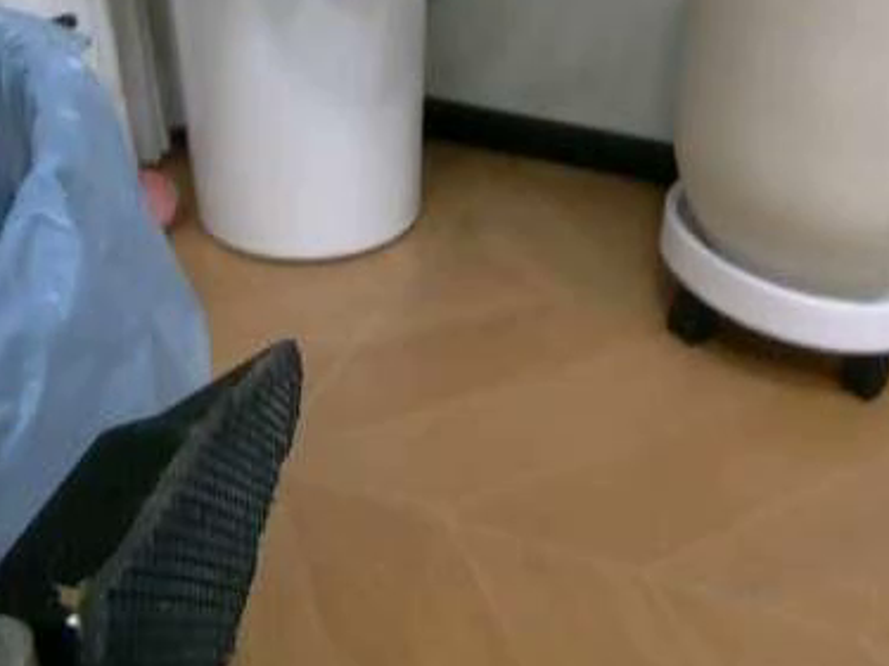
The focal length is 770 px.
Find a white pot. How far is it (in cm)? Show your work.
Location: (299, 27)
Endpoints: (176, 45), (423, 45)
Span in pixels = 423 - 176 = 247 px
Physical span ≈ 33.9 cm
Depth = focal length × physical span / span in pixels = 770 × 33.9 / 247 = 105.7 cm
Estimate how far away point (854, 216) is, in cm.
87.3
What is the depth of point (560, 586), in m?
0.721
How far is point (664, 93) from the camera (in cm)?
142.0
